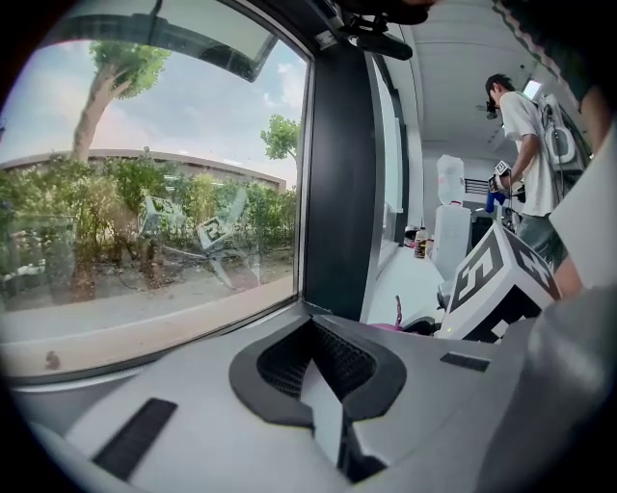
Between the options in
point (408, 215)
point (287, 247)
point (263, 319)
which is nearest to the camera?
point (263, 319)

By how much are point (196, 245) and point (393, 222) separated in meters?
1.66

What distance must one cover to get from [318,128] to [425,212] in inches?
109.36

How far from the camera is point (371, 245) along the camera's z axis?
0.616ft

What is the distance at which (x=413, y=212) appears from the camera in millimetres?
2207

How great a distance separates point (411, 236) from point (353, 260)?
1.81 metres

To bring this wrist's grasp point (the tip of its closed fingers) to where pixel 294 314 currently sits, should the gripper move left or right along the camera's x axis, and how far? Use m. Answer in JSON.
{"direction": "left", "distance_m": 0.033}

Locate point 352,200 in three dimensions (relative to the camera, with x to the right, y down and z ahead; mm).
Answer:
(60, -64, 197)

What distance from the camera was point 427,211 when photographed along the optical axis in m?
2.10

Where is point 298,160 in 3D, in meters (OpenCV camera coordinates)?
(-0.021, -0.156, 0.244)

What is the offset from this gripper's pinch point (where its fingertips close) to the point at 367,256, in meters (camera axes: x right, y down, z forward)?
(0.071, -0.038, 0.082)

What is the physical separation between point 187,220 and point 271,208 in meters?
0.12

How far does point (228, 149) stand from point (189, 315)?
21.6 cm

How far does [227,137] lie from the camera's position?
0.15 m

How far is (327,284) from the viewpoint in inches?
9.28

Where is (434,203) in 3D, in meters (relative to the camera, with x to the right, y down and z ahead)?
(2.145, -0.725, 2.021)

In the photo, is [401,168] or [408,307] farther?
[401,168]

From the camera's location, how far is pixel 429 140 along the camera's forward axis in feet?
6.96

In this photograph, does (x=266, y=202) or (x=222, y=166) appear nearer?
(x=222, y=166)

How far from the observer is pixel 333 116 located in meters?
0.20

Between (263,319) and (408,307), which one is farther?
(408,307)

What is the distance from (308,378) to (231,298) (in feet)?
0.50

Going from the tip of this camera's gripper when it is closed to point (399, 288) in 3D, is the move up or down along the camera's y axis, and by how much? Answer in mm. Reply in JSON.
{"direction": "down", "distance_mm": 98}

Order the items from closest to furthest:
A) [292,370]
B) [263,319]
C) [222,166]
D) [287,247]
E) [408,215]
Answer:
[292,370]
[222,166]
[263,319]
[287,247]
[408,215]

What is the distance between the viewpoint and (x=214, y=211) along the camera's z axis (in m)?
0.16

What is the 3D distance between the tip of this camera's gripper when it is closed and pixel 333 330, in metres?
0.03

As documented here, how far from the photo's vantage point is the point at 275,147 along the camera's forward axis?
0.684 feet
